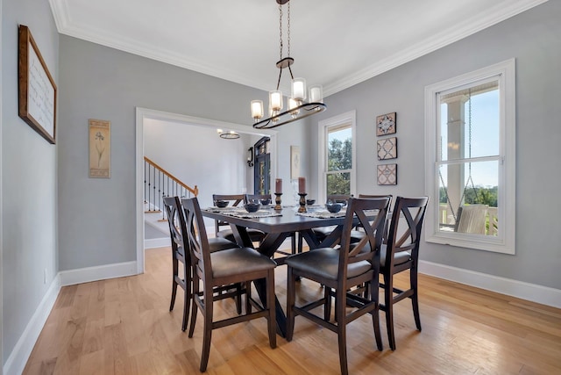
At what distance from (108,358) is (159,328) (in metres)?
0.39

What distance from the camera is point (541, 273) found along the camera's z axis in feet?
7.88

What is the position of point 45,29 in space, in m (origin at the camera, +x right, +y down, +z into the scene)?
(-2.06, -1.38, 2.27)

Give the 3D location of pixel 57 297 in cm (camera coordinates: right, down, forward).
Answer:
(-219, 108, 255)

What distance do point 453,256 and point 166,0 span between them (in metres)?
4.08

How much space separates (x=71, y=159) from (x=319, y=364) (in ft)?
10.6

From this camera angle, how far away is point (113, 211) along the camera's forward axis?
3.15 m

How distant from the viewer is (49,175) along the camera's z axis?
2490mm

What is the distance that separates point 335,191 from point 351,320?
3232 millimetres

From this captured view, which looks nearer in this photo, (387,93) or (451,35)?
(451,35)

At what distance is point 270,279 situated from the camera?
5.62 ft

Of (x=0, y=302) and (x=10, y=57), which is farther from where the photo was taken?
(x=10, y=57)

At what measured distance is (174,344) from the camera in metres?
1.76

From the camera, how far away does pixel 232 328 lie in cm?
197

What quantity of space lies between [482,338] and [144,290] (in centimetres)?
300

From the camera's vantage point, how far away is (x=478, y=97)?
115 inches

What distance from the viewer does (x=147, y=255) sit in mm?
4273

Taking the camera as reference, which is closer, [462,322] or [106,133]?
[462,322]

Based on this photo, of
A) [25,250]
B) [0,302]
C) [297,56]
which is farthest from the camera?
[297,56]

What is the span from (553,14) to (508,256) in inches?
89.4

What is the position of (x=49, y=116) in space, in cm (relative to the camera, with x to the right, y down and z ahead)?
(-208, -64, 234)

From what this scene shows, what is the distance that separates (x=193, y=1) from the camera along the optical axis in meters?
2.52

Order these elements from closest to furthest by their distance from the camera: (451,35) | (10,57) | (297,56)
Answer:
(10,57), (451,35), (297,56)
